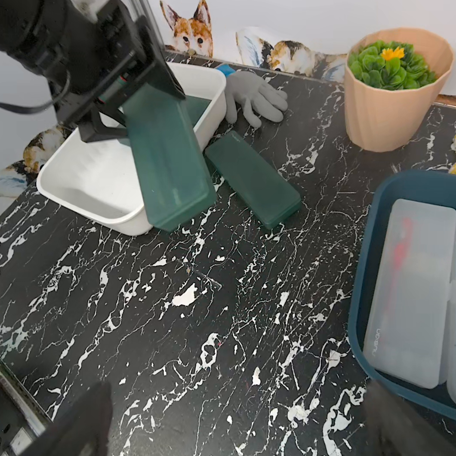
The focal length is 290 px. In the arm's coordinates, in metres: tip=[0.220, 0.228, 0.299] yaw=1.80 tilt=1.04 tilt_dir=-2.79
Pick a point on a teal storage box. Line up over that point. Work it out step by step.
Teal storage box: at (365, 245)
Where the gripper would land: (291, 418)
Gap right in the image ≈ 0.104 m
Gap up in the image ≈ 0.158 m
Image right, in the arm's axes = (cos(yaw), sin(yaw)) = (cos(1.80), sin(1.80)) = (-0.227, 0.974)
Image up, in the arm's axes = (-sin(yaw), cos(yaw)) = (-0.974, -0.227)
Move = gap right × image right + gap up × image up = 0.104 × (-0.227, 0.974) + 0.158 × (-0.974, -0.227) = (-0.177, 0.065) m
Goal = tip + move = (0.220, 0.228) + (-0.177, 0.065) = (0.043, 0.293) m
Distance to move = √((-0.177)² + 0.065²) = 0.189 m
Lined up before moving (within 0.02 m)? 0.189 ≥ 0.02, so no
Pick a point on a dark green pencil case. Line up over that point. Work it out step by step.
Dark green pencil case: at (170, 166)
Where the gripper would land: (291, 418)
Gap right in the image ≈ -0.091 m
Gap up in the image ≈ 0.197 m
Image right, in the arm's axes = (cos(yaw), sin(yaw)) = (cos(1.80), sin(1.80)) = (-0.227, 0.974)
Image up, in the arm's axes = (-sin(yaw), cos(yaw)) = (-0.974, -0.227)
Move = gap right × image right + gap up × image up = -0.091 × (-0.227, 0.974) + 0.197 × (-0.974, -0.227) = (-0.171, -0.133) m
Goal = tip + move = (0.220, 0.228) + (-0.171, -0.133) = (0.049, 0.095) m
Distance to move = √((-0.171)² + (-0.133)²) = 0.217 m
Lined up before moving (within 0.02 m)? 0.217 ≥ 0.02, so no
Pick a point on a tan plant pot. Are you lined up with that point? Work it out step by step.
Tan plant pot: at (395, 97)
Where the gripper would land: (291, 418)
Gap right in the image ≈ 0.173 m
Gap up in the image ≈ 0.331 m
Image right, in the arm's axes = (cos(yaw), sin(yaw)) = (cos(1.80), sin(1.80)) = (-0.227, 0.974)
Image up, in the arm's axes = (-sin(yaw), cos(yaw)) = (-0.974, -0.227)
Move = gap right × image right + gap up × image up = 0.173 × (-0.227, 0.974) + 0.331 × (-0.974, -0.227) = (-0.362, 0.093) m
Goal = tip + move = (0.220, 0.228) + (-0.362, 0.093) = (-0.142, 0.321) m
Distance to move = √((-0.362)² + 0.093²) = 0.374 m
Lined up (within 0.02 m)? 0.374 ≥ 0.02, so no
